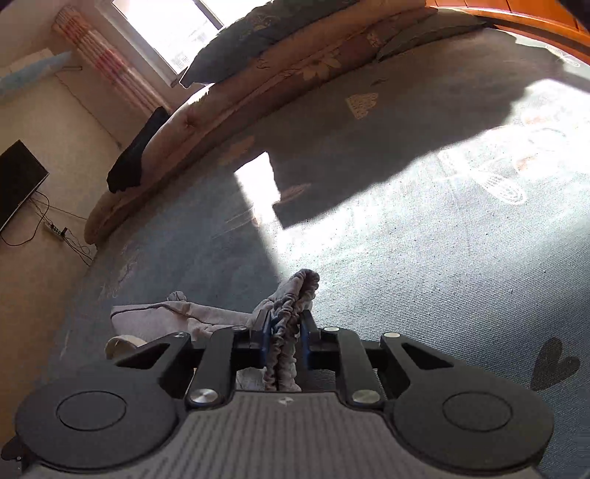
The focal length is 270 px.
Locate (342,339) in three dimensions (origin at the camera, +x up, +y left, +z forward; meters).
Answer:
(-0.030, -0.020, 0.091)

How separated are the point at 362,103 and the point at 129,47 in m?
2.63

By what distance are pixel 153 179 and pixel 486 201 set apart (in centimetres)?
112.1

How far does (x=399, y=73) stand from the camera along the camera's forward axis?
48.7 centimetres

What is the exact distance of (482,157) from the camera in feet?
0.78

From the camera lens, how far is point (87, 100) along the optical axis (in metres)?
1.88

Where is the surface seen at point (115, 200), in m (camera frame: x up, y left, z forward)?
(0.248, 0.799, 1.101)

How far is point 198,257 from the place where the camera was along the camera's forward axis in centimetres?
46.5

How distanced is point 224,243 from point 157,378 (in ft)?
1.29

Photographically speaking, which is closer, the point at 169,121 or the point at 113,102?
the point at 169,121

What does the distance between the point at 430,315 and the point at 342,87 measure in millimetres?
636

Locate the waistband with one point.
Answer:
[295, 294]

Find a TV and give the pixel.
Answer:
(18, 181)

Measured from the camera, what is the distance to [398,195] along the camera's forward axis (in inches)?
11.15

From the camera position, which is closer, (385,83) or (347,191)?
(347,191)

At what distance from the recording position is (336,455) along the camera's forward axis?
0.126 ft

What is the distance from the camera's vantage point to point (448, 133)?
0.955 ft

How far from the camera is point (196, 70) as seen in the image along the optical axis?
666 mm

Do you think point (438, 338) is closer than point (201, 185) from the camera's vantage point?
Yes
